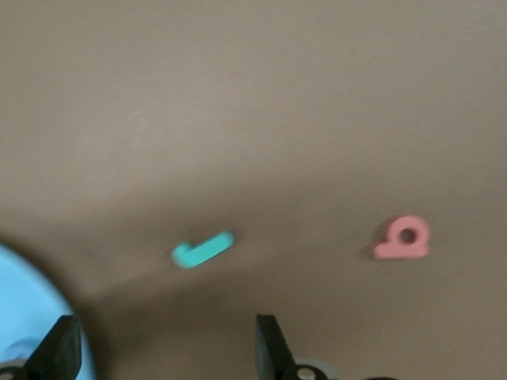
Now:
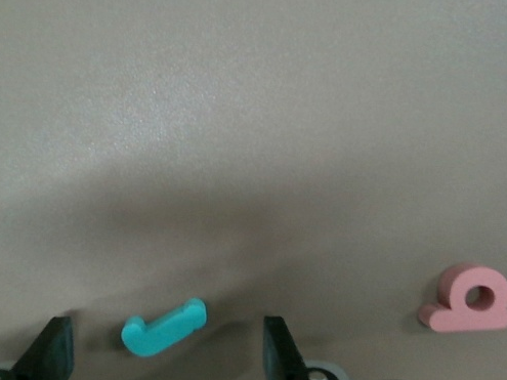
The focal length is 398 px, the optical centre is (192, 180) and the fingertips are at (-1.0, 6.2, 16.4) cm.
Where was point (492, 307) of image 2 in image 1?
[416, 242]
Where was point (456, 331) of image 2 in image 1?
[393, 258]
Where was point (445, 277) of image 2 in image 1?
[385, 224]
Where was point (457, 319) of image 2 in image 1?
[393, 249]
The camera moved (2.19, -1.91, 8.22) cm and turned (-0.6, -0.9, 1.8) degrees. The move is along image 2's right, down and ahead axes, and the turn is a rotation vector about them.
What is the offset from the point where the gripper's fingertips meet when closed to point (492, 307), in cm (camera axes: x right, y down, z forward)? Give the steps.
Match in image 1: (416, 242)
Lens distortion: small
Without the rotation = (416, 242) rotated by (0.6, 0.9, -1.8) degrees = (426, 231)
Parallax in y = 231 - 307 = -76 px
Pixels from centre = 231 - 180 = 51 px
Depth = (focal length × move down - pixels from centre × move ahead) / parallax = (398 × (-1.91) - 51 × 8.22) / (-76) = (-760.18 - 419.22) / (-76) = -1179.4 / (-76) = 15.5 cm
Right of the camera = (x - centre x) × depth / focal length = (492 - 192) × 15.5 / 398 = 11.7 cm
Down from the camera = (y - centre y) × depth / focal length = (307 - 180) × 15.5 / 398 = 4.9 cm
From the fingertips = (right, down, depth) - fingertips = (11.7, 4.9, 15.5) - (-1.0, 6.2, 16.4) = (12.7, -1.3, -0.9) cm
Would closing now pinch that exact spot? no
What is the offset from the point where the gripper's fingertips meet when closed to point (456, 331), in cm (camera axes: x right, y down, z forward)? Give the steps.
Match in image 1: (393, 258)
Lens distortion: small
Without the rotation = (393, 258) rotated by (0.6, 0.9, -1.8) degrees = (403, 248)
Parallax in y = 248 - 331 = -83 px
Pixels from centre = 248 - 180 = 68 px
Depth = (focal length × move down - pixels from centre × move ahead) / parallax = (398 × (-1.91) - 68 × 8.22) / (-83) = (-760.18 - 558.96) / (-83) = -1319.14 / (-83) = 15.9 cm
Right of the camera ≈ 10.7 cm
Down from the camera ≈ 6.1 cm
From the fingertips = (right, down, depth) - fingertips = (10.7, 6.1, 15.9) - (-1.0, 6.2, 16.4) = (11.7, -0.1, -0.5) cm
Would closing now pinch that exact spot? no
